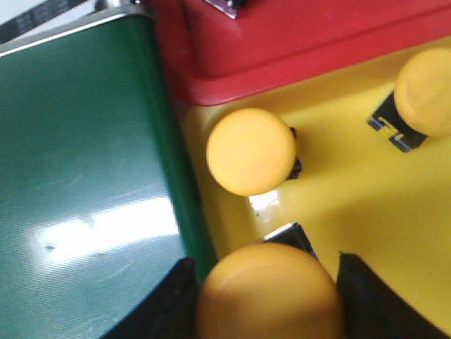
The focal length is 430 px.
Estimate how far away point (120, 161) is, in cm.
19.5
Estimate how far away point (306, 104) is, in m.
0.253
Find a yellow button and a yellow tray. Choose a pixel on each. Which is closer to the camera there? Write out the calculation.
Yellow button: pixel (440, 92), depth ≈ 17.9 cm
Yellow tray: pixel (447, 217), depth ≈ 24.9 cm
Compare the depths: 17.9 < 24.9
Closer to the camera: yellow button
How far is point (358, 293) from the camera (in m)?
0.092
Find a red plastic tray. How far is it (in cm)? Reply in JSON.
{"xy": [300, 29], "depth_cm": 25.9}
